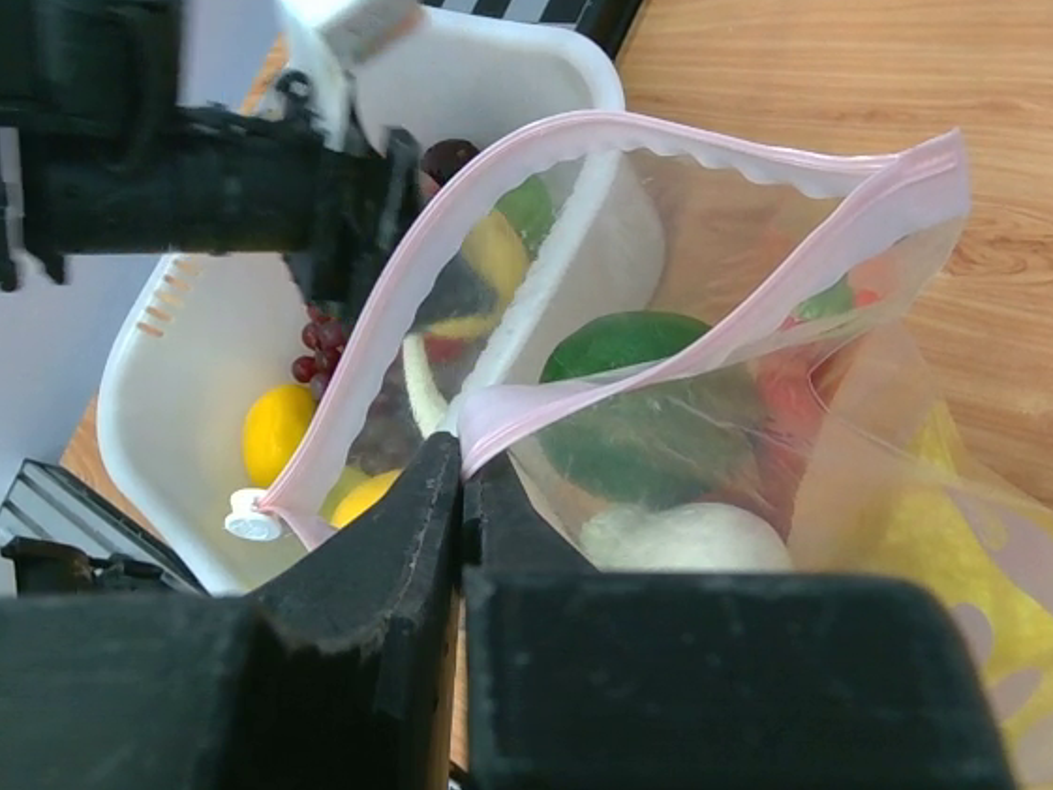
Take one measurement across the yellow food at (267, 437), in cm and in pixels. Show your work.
Physical span ≈ 6.8 cm
Edges: (246, 469), (301, 387)
Span in pixels = √((301 - 246)² + (469 - 387)²) = 99 px
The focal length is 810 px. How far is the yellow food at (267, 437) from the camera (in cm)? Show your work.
Distance = focal length × physical span / span in pixels = 810 × 6.8 / 99 = 55.6 cm
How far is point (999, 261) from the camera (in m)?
0.408
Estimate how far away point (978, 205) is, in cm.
42.4
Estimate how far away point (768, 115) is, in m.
0.509
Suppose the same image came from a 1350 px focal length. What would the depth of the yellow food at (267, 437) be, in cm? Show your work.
Distance = focal length × physical span / span in pixels = 1350 × 6.8 / 99 = 92.7 cm
